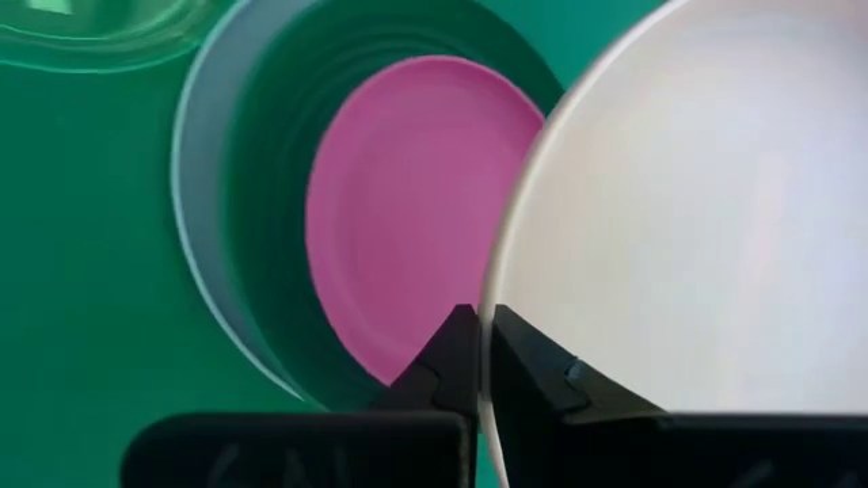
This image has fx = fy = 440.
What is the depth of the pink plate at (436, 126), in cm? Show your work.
True span ≈ 17.6 cm
Edge pixels: (351, 352), (459, 58)
Span in pixels = √((459 - 351)² + (352 - 58)²) = 313 px
Depth = focal length · true span / span in pixels = 440 · 17.6 / 313 = 24.7 cm
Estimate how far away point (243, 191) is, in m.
0.202
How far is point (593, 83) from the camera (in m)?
0.112
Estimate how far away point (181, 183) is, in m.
0.189
